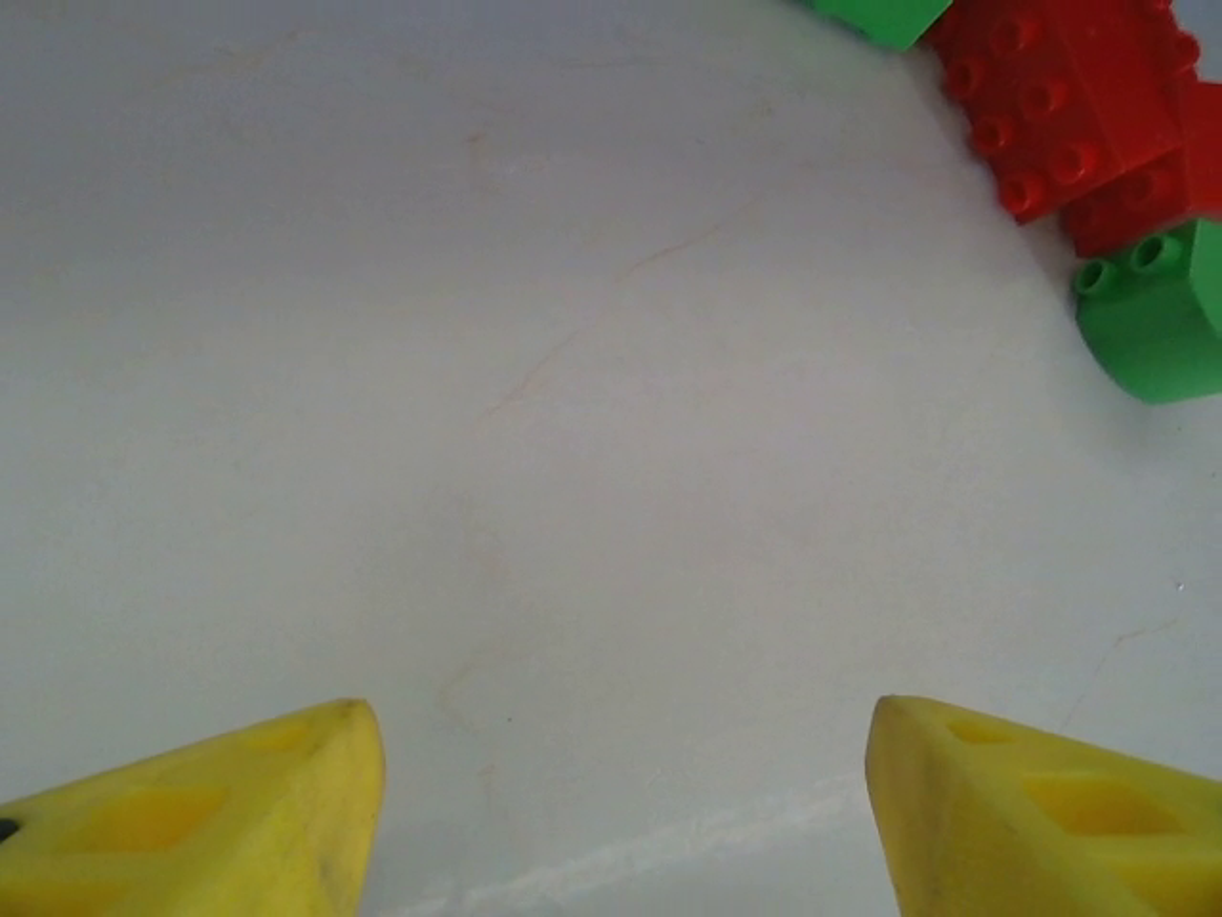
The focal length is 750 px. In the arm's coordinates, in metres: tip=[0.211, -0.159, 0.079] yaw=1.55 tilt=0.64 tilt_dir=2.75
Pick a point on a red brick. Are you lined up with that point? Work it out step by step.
Red brick: pixel (1070, 106)
Where the gripper would land if it went straight down: (543, 668)
Gap right in the picture ~ 0.116 m
Gap up in the picture ~ 0.123 m
Picture right, in the arm's axes = (cos(yaw), sin(yaw)) = (cos(1.55), sin(1.55)) = (0.021, 1.000)
Picture up, in the arm's axes = (-sin(yaw), cos(yaw)) = (-1.000, 0.021)
Move = gap right * picture right + gap up * picture up = 0.116 * (0.021, 1.000) + 0.123 * (-1.000, 0.021) = (-0.121, 0.119) m
Goal = tip + move = (0.211, -0.159) + (-0.121, 0.119) = (0.090, -0.040) m
Length of the move = sqrt((-0.121)**2 + 0.119**2) = 0.170 m
Lined up (within 0.02 m)? 0.170 >= 0.02, so no
